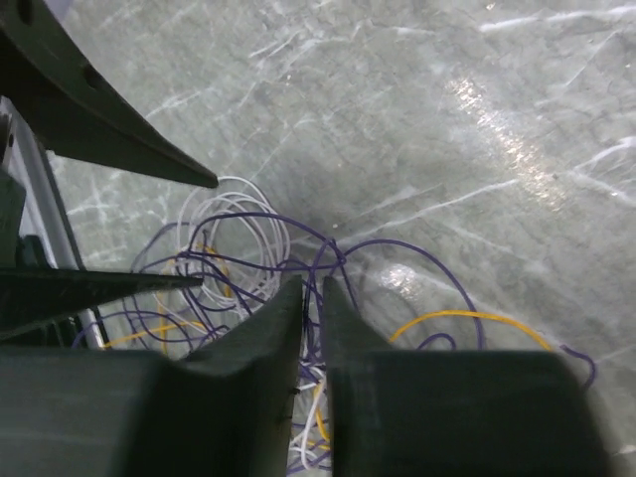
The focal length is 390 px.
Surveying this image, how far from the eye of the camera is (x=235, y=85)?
27.3 cm

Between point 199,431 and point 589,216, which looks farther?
point 589,216

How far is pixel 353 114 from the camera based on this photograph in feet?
0.74

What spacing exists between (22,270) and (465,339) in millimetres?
183

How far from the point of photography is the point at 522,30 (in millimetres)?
183

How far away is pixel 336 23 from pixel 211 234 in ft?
0.53

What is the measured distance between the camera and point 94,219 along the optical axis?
0.36 m

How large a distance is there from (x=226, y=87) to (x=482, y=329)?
22.8cm

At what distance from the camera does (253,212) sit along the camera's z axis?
0.859 ft

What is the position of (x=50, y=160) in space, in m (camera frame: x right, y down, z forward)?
(-0.284, -0.078, 0.398)

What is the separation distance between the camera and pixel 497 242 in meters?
0.19

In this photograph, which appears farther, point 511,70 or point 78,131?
point 511,70

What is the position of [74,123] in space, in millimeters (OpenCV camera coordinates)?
(-90, -41, 139)

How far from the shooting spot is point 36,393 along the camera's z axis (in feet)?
0.10

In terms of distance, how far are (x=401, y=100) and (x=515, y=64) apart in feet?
0.19

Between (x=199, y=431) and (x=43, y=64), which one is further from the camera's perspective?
(x=43, y=64)

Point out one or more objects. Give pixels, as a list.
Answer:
- purple strand (340, 259)

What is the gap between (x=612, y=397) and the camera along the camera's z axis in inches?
6.47
